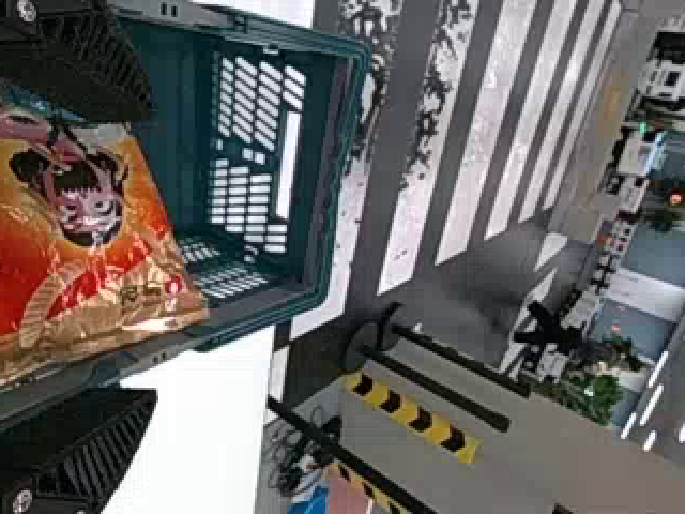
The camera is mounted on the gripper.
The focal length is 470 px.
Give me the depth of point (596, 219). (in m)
5.80 m
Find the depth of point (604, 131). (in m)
6.17 m
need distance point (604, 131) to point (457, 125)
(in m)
4.55 m
